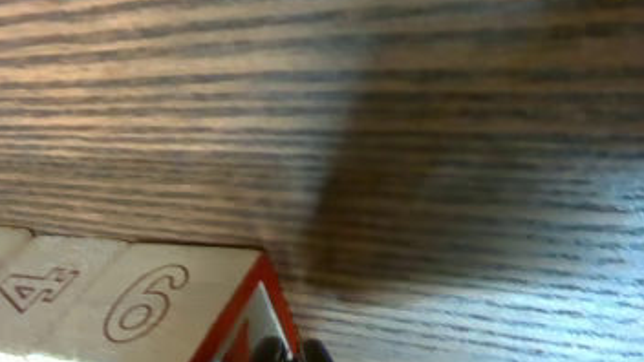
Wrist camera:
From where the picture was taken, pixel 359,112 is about 0.081 m away.
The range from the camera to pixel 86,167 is 0.109 m.
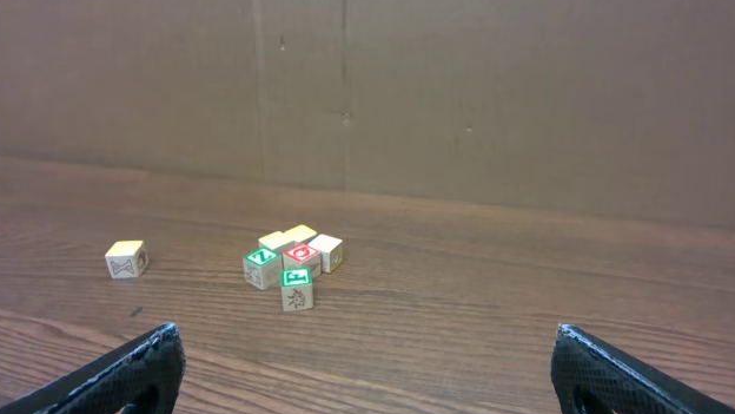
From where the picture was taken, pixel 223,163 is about 0.685 m away.
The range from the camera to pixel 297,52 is 0.575 m.
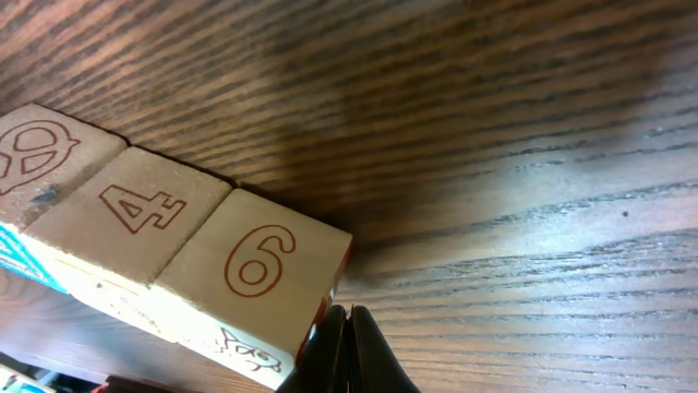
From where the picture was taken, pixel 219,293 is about 0.068 m away.
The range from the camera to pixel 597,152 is 0.054 m.
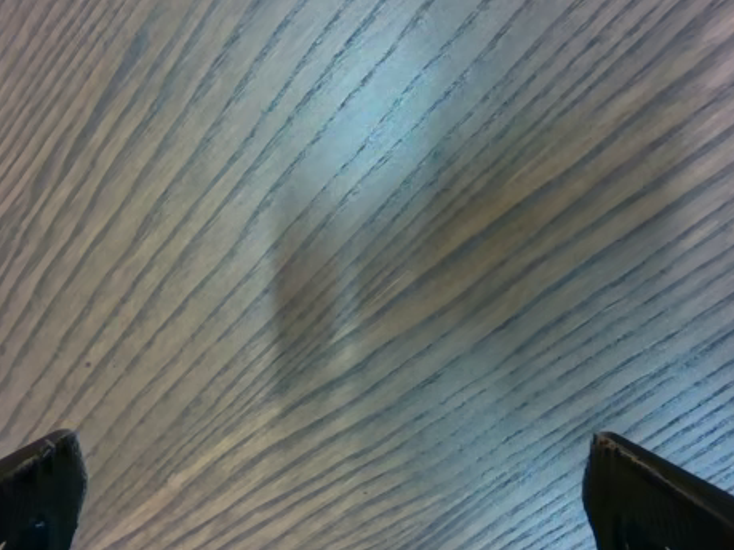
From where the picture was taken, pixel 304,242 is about 0.175 m away.
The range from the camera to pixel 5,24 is 0.175 m.
